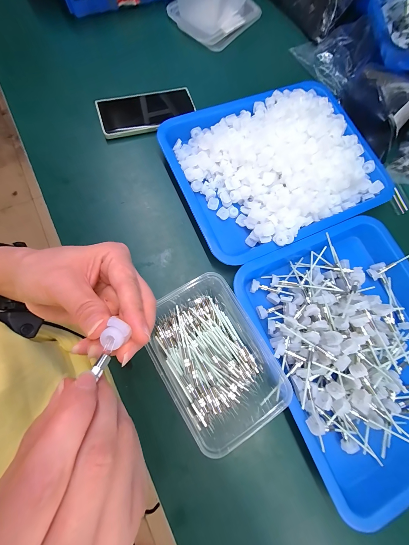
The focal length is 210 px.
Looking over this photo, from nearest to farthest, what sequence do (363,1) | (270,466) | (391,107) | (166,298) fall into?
1. (166,298)
2. (270,466)
3. (391,107)
4. (363,1)

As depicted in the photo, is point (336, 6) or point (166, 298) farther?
point (336, 6)

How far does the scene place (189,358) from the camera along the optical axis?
0.849ft

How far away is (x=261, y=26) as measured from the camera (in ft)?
1.448

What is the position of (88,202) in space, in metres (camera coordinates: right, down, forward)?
(-0.183, -0.110, 0.336)

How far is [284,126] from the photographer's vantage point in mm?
331

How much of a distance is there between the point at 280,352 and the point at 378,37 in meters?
0.585

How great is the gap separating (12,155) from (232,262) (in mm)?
1300

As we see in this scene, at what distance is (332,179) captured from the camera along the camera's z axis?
1.056 ft

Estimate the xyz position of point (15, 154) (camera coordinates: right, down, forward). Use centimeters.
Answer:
(-89.4, -56.1, 101.0)

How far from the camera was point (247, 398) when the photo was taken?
0.262 metres

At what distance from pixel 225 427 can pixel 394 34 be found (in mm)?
681

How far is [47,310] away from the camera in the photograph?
6.67 inches

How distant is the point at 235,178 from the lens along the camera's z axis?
1.077 ft

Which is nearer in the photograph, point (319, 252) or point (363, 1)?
point (319, 252)

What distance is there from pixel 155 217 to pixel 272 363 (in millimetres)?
267

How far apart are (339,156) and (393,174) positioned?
164 millimetres

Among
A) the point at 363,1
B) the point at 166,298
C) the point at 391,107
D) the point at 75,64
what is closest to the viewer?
the point at 166,298

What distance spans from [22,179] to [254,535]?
1.450 metres

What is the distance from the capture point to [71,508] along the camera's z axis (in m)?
0.078

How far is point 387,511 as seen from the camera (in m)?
0.238

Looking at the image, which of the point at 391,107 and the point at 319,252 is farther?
the point at 391,107

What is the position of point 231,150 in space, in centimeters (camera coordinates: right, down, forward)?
(4.1, -18.5, 32.2)
